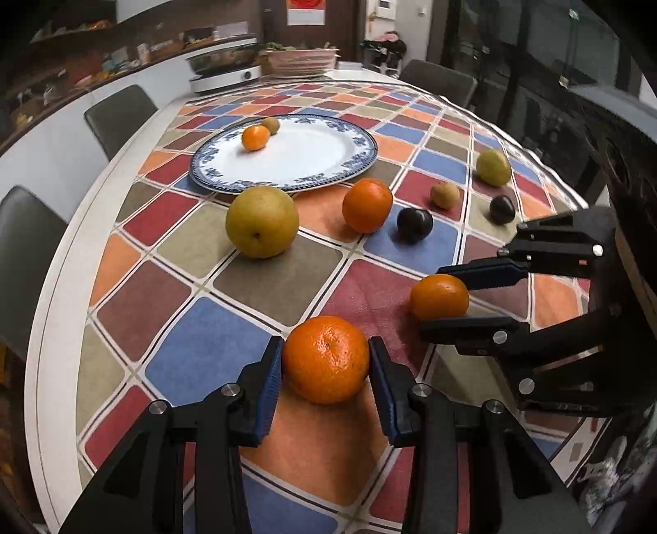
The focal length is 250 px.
Which sits in front relative to the camera, the dark plum at pixel (415,222) or the spot at pixel (259,477)?
[A] the dark plum at pixel (415,222)
[B] the spot at pixel (259,477)
[B]
Which sits in front relative to the camera, the cooker at pixel (225,75) or the green fruit at pixel (493,166)?
[A] the cooker
[B] the green fruit
[B]
Which sits in front relative to the camera, the large orange at pixel (326,359) or the yellow pear at pixel (262,222)?
[A] the large orange
[B] the yellow pear
[A]
Which sits in front relative to the camera, the blue-rimmed white plate at pixel (311,164) or the small brown fruit at pixel (270,124)?
[A] the small brown fruit
[B] the blue-rimmed white plate
[B]
